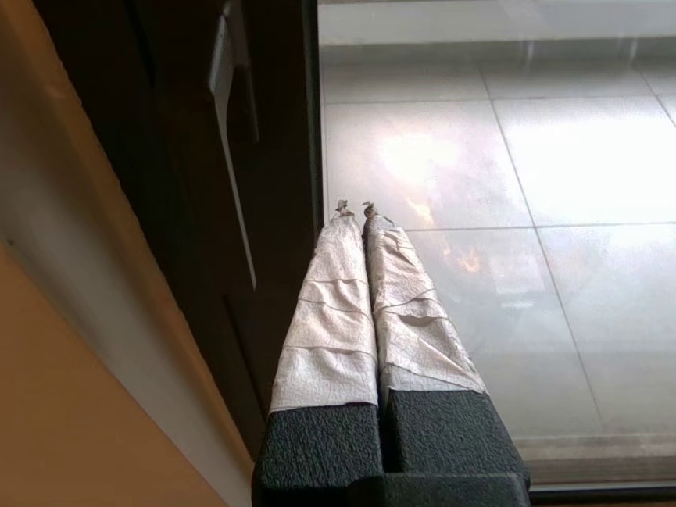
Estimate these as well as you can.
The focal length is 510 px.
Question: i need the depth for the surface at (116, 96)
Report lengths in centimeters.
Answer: 18.8 centimeters.

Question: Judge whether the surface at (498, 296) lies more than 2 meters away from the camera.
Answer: No.

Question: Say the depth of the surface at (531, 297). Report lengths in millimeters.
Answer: 1373 millimeters.

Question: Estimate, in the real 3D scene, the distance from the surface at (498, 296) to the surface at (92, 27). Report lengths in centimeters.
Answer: 132.6 centimeters.

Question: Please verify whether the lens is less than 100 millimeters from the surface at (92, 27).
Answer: No.

